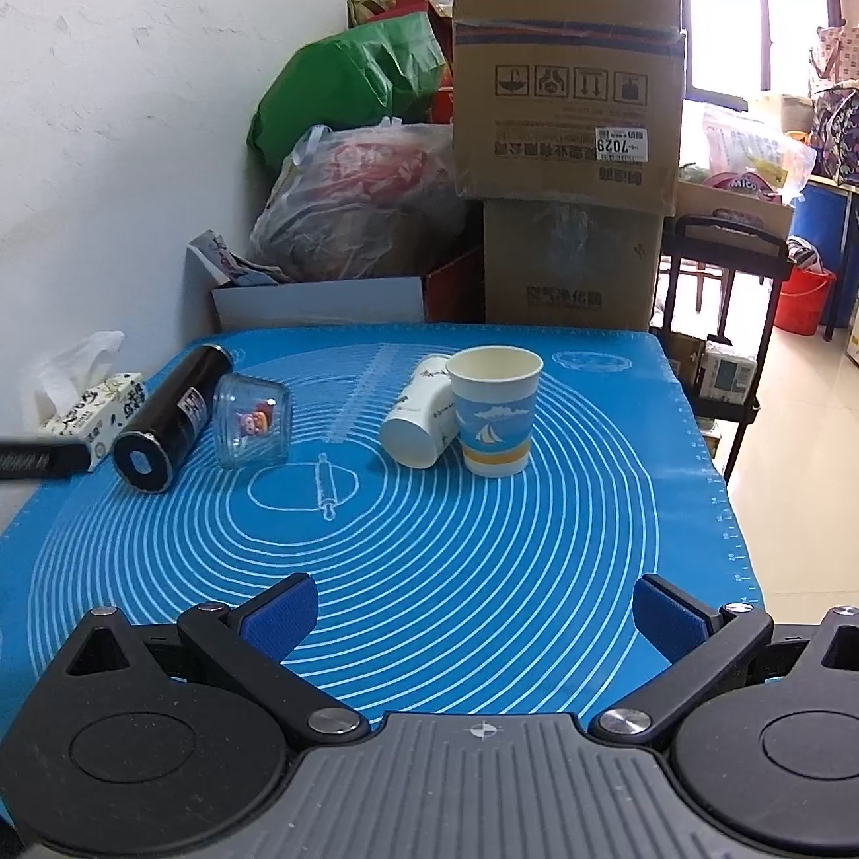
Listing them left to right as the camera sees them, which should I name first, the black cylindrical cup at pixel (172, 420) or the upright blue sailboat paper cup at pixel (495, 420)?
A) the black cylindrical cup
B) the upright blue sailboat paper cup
A
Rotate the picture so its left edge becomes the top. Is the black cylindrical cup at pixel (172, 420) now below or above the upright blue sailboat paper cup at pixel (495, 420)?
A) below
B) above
B
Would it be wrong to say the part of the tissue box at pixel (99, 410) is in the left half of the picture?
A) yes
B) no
B
